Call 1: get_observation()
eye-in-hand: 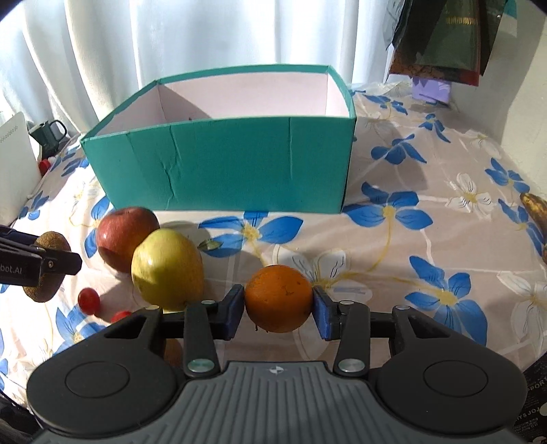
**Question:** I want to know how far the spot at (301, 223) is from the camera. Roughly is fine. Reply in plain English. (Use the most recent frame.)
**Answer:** The depth is 0.26 m.

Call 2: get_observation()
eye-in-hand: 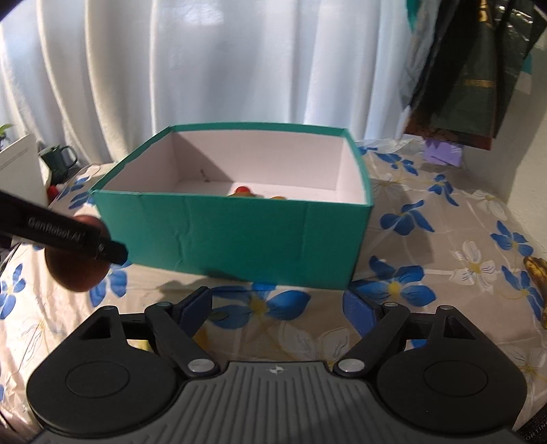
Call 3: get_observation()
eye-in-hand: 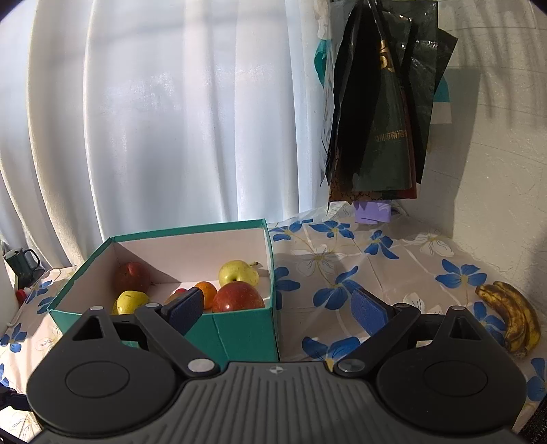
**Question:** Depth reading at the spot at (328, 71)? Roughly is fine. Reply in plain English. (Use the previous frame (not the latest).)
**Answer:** Close to 0.46 m.

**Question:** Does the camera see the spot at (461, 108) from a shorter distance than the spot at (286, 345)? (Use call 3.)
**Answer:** no

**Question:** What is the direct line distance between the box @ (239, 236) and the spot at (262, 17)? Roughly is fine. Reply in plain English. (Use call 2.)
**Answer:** Close to 0.45 m.

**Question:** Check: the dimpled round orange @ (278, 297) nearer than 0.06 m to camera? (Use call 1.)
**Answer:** no

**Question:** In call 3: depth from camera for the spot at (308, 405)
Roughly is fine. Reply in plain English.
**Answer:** Looks like 0.04 m.

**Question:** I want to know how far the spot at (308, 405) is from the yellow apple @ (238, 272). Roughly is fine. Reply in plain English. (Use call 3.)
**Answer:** The distance is about 0.33 m.

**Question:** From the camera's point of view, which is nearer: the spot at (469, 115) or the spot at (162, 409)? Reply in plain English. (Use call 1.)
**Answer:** Going with the spot at (162, 409).

